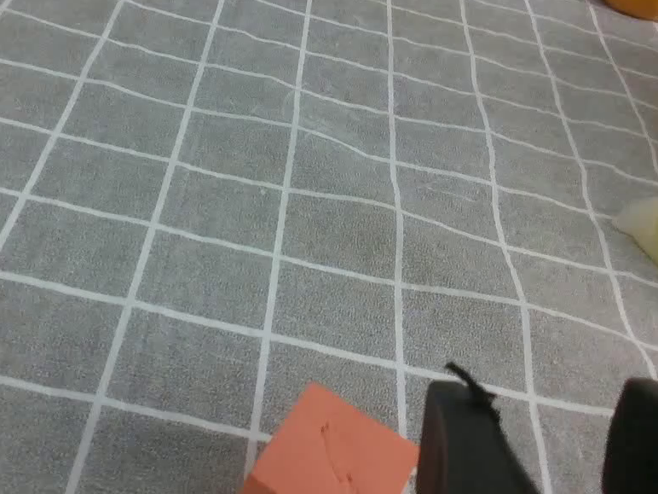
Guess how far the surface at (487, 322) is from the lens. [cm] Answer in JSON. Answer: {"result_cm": 29.8}
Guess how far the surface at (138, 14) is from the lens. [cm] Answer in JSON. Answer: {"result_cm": 38.4}
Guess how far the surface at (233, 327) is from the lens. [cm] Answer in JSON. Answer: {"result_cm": 25.7}
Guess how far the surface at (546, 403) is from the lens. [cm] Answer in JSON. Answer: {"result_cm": 27.8}
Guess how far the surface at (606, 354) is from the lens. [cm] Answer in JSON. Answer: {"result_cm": 30.6}
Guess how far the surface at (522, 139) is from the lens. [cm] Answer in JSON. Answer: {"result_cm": 40.6}
